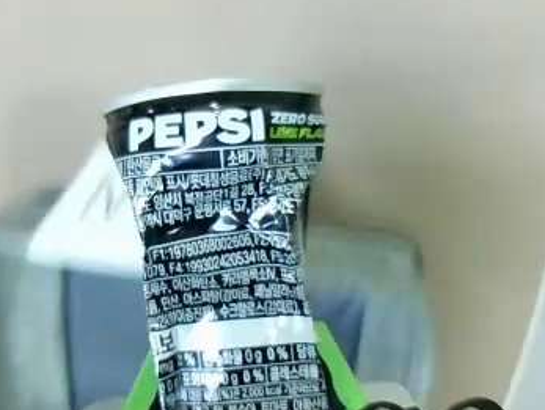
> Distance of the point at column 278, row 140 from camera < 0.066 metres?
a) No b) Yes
a
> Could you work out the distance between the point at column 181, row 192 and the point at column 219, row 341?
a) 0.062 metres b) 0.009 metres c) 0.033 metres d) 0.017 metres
c
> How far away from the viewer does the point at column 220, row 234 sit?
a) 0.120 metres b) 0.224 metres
a
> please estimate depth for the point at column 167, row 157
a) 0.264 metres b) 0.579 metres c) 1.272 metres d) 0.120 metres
d
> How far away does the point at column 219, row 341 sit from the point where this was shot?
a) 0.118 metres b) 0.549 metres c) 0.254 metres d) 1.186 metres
a
